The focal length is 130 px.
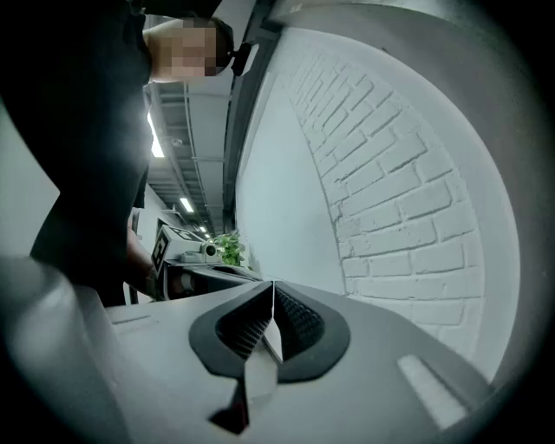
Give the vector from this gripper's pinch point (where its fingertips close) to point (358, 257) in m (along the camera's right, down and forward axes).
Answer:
(0.254, 0.064, 0.251)

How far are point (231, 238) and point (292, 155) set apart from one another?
117.1 centimetres

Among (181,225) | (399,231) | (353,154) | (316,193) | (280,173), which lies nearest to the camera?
(399,231)

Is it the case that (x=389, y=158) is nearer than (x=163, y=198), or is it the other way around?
(x=389, y=158)

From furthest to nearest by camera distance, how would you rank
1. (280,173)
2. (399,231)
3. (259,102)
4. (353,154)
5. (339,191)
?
(259,102), (280,173), (339,191), (353,154), (399,231)

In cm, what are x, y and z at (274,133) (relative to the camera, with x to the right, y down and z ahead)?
(-2.7, -65.9, 88.9)

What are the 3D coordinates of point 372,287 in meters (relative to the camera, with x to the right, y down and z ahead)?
(0.274, 0.197, 0.308)

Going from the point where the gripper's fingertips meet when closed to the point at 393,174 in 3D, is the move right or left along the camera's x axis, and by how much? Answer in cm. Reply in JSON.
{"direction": "right", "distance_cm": 29.2}

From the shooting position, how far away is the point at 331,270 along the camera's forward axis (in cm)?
45.6

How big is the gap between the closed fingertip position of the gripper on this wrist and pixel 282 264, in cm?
78.1

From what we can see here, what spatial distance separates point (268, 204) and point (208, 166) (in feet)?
6.10

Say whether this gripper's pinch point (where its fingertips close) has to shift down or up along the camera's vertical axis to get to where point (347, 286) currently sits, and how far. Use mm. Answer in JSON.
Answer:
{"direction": "down", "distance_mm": 175}

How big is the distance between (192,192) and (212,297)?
12.573ft

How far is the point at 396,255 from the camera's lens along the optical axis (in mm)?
255

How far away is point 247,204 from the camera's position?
175.5 cm

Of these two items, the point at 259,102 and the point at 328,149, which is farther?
the point at 259,102

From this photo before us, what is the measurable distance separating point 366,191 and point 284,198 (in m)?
0.51

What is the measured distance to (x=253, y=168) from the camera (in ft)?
4.71

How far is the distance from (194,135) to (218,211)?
257.3 centimetres

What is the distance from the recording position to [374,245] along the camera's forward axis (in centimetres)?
31.3

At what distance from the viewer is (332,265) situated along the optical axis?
453 millimetres

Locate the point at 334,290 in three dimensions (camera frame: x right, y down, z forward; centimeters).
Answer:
(21.3, 26.6, 44.0)

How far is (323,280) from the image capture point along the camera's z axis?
0.50m

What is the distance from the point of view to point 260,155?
1.20 m

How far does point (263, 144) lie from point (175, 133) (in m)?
1.78

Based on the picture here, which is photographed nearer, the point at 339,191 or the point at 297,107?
the point at 339,191

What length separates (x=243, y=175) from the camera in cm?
205.2
